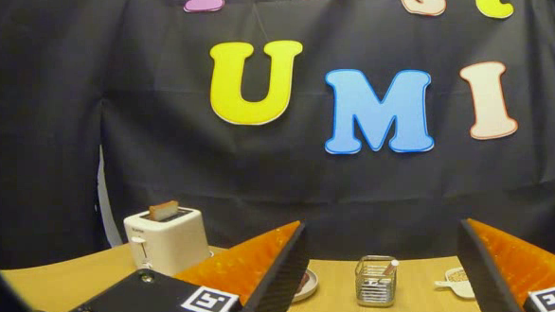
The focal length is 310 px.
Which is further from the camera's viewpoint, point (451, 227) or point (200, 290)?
point (451, 227)

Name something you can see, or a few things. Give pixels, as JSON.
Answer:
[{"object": "glass cup", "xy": [376, 282]}]

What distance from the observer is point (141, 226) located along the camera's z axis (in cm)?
64.7

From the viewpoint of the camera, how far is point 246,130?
39.80 inches

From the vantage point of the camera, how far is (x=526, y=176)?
669 mm

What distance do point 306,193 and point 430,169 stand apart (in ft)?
1.248

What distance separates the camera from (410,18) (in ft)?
2.746

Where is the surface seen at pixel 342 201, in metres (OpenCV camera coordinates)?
(0.186, 0.159, 0.909)

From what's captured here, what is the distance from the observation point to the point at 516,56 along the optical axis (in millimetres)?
697

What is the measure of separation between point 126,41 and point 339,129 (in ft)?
3.531

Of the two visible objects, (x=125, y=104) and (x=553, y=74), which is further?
(x=125, y=104)

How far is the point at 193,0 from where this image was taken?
3.679 feet

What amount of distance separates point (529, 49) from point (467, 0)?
0.300 meters

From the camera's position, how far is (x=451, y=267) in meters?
0.619

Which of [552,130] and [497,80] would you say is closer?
[552,130]

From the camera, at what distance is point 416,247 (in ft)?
2.718

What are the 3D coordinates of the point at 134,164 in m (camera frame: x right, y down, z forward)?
(-0.599, 0.063, 1.179)

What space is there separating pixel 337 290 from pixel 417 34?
34.31 inches
